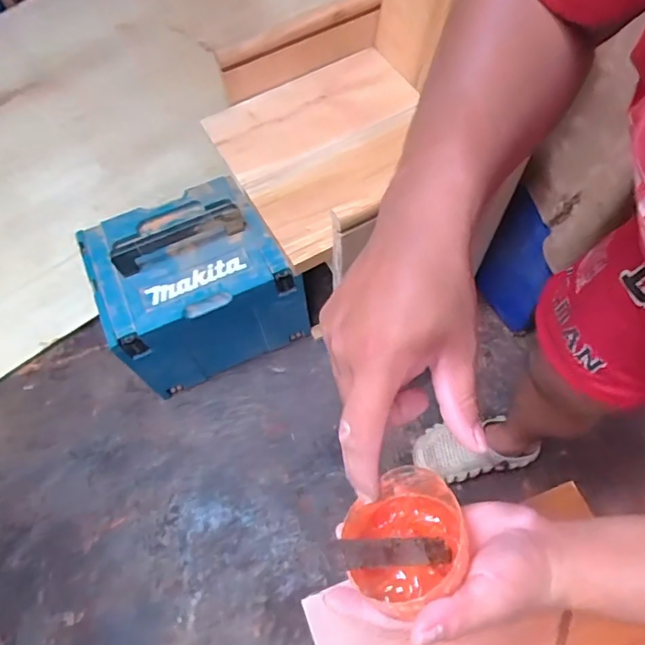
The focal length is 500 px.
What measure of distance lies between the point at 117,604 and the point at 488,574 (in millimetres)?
981

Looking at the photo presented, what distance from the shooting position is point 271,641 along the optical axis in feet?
3.244

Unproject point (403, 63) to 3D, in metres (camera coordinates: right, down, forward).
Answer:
(0.165, -0.529, 1.014)

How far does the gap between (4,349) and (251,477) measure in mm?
690

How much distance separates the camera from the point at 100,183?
119.9 centimetres

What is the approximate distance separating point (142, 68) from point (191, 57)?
11.8 centimetres

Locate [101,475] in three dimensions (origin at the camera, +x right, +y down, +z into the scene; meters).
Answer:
(-0.517, 0.359, 1.162)

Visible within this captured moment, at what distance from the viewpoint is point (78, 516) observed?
1117 mm

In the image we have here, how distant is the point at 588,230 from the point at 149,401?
103.9cm

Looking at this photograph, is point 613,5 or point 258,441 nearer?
point 613,5

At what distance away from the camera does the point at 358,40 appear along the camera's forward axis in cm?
102.4

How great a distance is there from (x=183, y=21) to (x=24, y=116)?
16.23 inches

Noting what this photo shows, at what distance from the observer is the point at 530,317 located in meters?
1.198

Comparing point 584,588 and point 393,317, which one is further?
point 584,588

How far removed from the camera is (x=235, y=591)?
3.378 feet

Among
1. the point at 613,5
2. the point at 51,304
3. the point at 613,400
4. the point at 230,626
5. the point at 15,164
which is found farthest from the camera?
the point at 51,304

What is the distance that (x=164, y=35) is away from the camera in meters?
1.117

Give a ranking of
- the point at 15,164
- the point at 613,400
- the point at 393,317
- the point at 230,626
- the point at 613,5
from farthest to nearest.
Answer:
the point at 15,164 > the point at 230,626 > the point at 613,400 > the point at 613,5 > the point at 393,317

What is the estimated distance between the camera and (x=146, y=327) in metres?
0.954

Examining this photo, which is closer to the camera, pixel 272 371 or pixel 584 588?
pixel 584 588

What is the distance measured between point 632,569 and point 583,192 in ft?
2.437

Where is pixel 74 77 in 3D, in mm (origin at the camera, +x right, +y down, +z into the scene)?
(-574, -568, 1150)

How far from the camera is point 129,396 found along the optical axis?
1.241 metres
